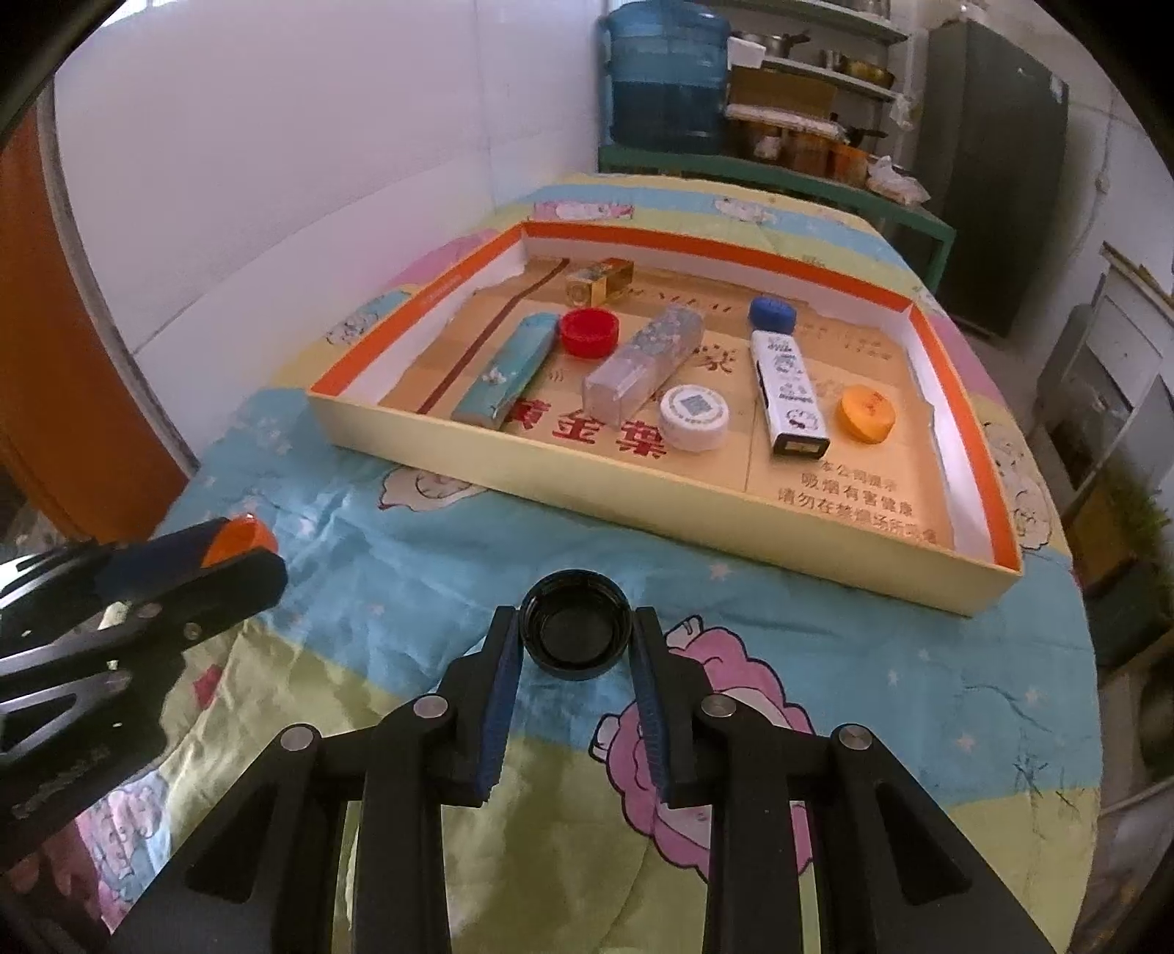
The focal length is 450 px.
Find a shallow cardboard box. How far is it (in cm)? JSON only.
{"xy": [661, 514], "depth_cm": 14.6}
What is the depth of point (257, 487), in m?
0.180
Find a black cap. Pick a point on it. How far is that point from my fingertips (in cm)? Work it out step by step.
Where the fingertips would meet: pixel (582, 627), depth ≈ 12.9 cm
Black cap: pixel (577, 632), depth ≈ 11.9 cm
Ahead = object depth - fingertip depth = 11.9 - 12.9 = -1.0 cm
Right of the fingertips ≈ -0.2 cm
Down from the fingertips ≈ -0.1 cm
Distance = √(ahead² + right² + down²) = √((-1.0)² + (-0.2)² + (-0.1)²) = 1.0 cm
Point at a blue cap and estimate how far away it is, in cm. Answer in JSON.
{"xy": [773, 310], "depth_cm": 23.3}
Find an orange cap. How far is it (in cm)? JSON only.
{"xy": [239, 540], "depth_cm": 11.8}
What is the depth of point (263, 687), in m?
0.122
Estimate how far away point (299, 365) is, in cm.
24.6
